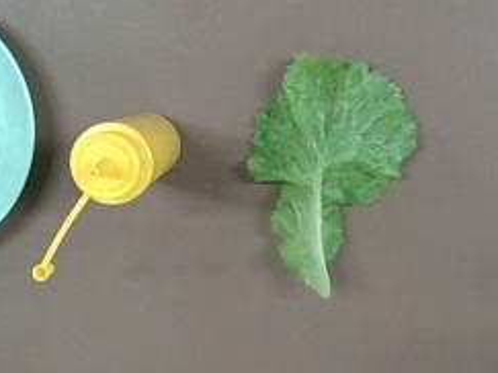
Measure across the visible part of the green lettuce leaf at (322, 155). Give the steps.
Real span ~ 14.2 cm
Opposite edges: (274, 237), (374, 70)
Span in the image = sqrt((374 - 274)**2 + (237 - 70)**2) = 195 px
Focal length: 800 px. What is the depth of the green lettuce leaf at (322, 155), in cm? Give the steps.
Depth = focal length * real span / span in the image = 800 * 14.2 / 195 = 58.3 cm
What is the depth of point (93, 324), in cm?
61.5
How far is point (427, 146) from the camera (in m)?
0.595
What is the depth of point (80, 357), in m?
0.619
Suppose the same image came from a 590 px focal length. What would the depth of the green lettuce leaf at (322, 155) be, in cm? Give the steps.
Depth = focal length * real span / span in the image = 590 * 14.2 / 195 = 43.0 cm
